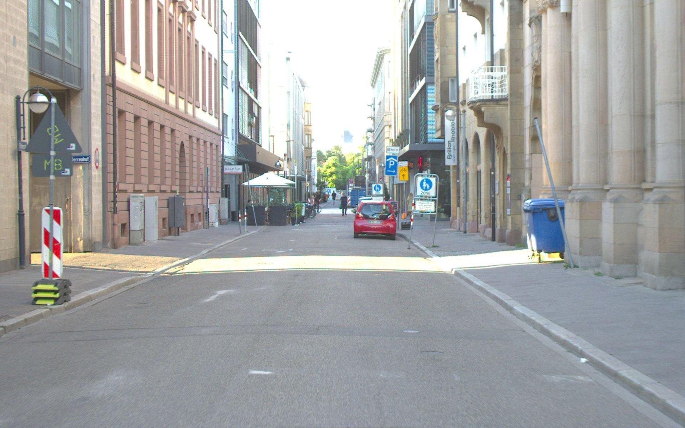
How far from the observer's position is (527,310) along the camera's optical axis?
55.2ft

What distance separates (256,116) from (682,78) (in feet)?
201

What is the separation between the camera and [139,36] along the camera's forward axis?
123ft

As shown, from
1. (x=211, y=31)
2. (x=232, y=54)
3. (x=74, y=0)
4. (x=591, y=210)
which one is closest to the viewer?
(x=591, y=210)

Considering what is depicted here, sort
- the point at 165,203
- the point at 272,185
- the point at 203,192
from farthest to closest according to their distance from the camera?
1. the point at 272,185
2. the point at 203,192
3. the point at 165,203

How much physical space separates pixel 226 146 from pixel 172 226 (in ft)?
60.5

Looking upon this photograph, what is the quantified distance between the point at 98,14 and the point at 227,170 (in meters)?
32.0

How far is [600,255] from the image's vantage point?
23.7 meters

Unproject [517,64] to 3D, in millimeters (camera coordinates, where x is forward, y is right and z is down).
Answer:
(36896, 5339, -4372)

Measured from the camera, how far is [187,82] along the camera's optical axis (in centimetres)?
4780

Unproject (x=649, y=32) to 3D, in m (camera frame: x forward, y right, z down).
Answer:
(20.79, 5.26, -2.99)

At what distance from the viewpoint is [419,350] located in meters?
12.6

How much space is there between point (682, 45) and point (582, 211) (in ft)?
24.2

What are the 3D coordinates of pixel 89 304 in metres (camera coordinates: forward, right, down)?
(18.52, -3.81, 1.42)

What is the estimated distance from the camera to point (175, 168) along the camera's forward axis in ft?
148

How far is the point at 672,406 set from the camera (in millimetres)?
8903

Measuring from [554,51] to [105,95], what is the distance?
38.7ft

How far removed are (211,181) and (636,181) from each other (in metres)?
36.6

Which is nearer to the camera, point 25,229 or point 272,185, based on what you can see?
point 25,229

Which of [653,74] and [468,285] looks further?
[468,285]

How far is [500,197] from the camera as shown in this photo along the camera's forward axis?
41.4m

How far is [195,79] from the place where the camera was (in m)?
50.5
